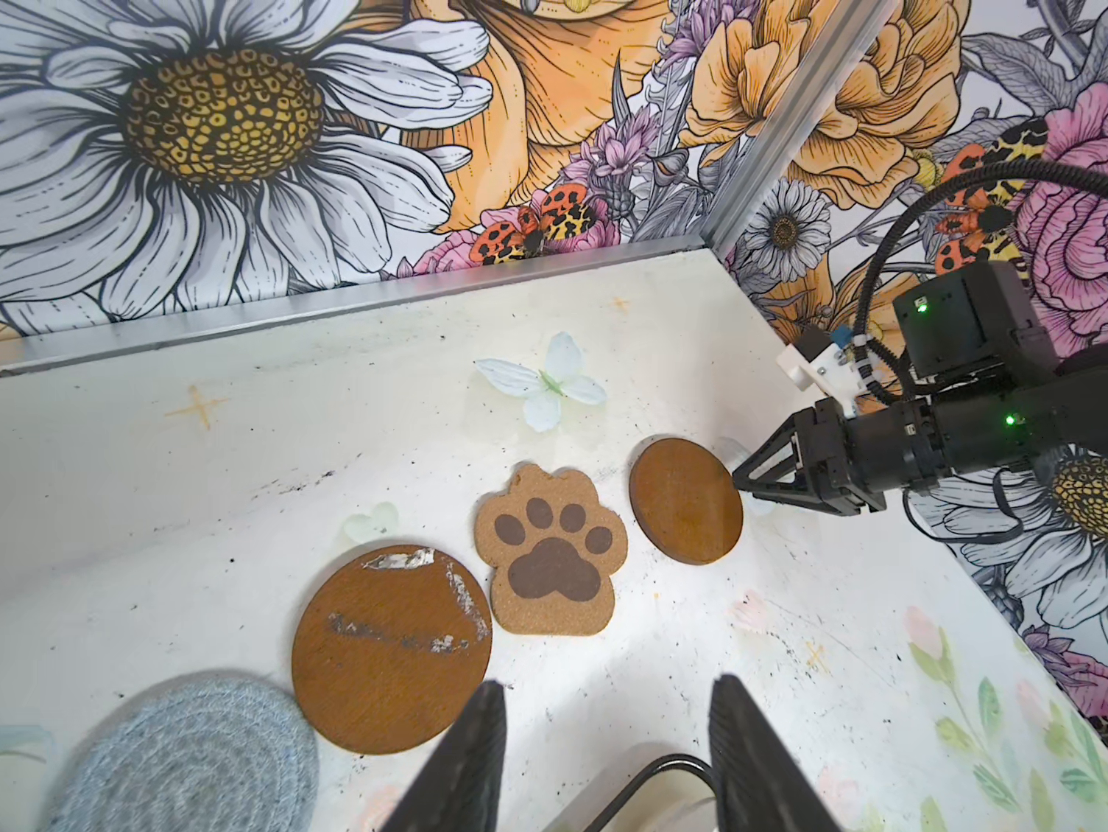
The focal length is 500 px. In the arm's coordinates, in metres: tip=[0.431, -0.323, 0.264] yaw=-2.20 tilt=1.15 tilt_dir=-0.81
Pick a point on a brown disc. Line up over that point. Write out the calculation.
Brown disc: pixel (390, 655)
Where the gripper would land: (443, 791)
Error right in the image: about -0.044 m
Error up in the image: about 0.061 m
Image right, in the arm's axes = (cos(yaw), sin(yaw)) = (cos(-2.20), sin(-2.20)) = (-0.589, -0.808)
Image up, in the arm's axes = (-sin(yaw), cos(yaw)) = (0.808, -0.589)
Move = error right * image right + error up * image up = -0.044 * (-0.589, -0.808) + 0.061 * (0.808, -0.589) = (0.075, 0.000) m
New position = tip + move = (0.431, -0.323) + (0.075, 0.000) = (0.506, -0.323) m
Length of the move = sqrt(0.075^2 + 0.000^2) = 0.075 m
Lined up already (within 0.02 m)? 0.075 >= 0.02, so no
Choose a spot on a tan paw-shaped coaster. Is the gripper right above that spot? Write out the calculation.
Tan paw-shaped coaster: pixel (552, 542)
Where the gripper would land: (443, 791)
Error right in the image: about 0.049 m
Error up in the image: about 0.145 m
Image right, in the arm's axes = (cos(yaw), sin(yaw)) = (cos(-2.20), sin(-2.20)) = (-0.589, -0.808)
Image up, in the arm's axes = (-sin(yaw), cos(yaw)) = (0.808, -0.589)
Move = error right * image right + error up * image up = 0.049 * (-0.589, -0.808) + 0.145 * (0.808, -0.589) = (0.088, -0.125) m
New position = tip + move = (0.431, -0.323) + (0.088, -0.125) = (0.519, -0.448) m
Length of the move = sqrt(0.088^2 + (-0.125)^2) = 0.153 m
Lined up (within 0.02 m)? 0.153 >= 0.02, so no
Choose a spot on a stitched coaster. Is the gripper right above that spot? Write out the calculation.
Stitched coaster: pixel (189, 794)
Where the gripper would land: (443, 791)
Error right in the image: about -0.118 m
Error up in the image: about -0.002 m
Image right, in the arm's axes = (cos(yaw), sin(yaw)) = (cos(-2.20), sin(-2.20)) = (-0.589, -0.808)
Image up, in the arm's axes = (-sin(yaw), cos(yaw)) = (0.808, -0.589)
Move = error right * image right + error up * image up = -0.118 * (-0.589, -0.808) + (-0.002) * (0.808, -0.589) = (0.068, 0.097) m
New position = tip + move = (0.431, -0.323) + (0.068, 0.097) = (0.499, -0.226) m
Length of the move = sqrt(0.068^2 + 0.097^2) = 0.118 m
Lined up (within 0.02 m)? 0.118 >= 0.02, so no
